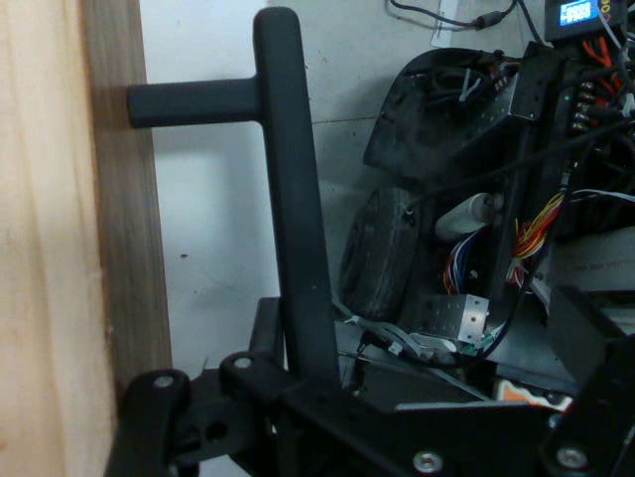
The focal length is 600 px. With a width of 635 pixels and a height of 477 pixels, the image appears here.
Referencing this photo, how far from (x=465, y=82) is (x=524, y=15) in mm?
289

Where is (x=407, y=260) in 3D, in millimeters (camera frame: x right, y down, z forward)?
(96, 25, 647)

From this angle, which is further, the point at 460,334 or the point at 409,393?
the point at 409,393

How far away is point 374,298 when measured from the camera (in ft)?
2.162

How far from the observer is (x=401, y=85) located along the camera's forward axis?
0.685 metres

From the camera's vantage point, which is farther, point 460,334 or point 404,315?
point 404,315

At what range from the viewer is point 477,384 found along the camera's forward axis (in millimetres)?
640

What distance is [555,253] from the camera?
562 mm

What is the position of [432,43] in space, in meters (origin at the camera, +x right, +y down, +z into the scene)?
(0.157, -0.268, 0.831)

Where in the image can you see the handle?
[293, 198]

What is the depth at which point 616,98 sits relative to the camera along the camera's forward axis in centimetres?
51.6

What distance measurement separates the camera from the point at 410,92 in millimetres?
683

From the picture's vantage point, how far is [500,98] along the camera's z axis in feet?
1.865

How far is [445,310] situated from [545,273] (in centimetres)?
9.9

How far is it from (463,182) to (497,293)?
128 mm

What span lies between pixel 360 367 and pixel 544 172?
28.3cm

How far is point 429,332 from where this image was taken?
0.581 meters
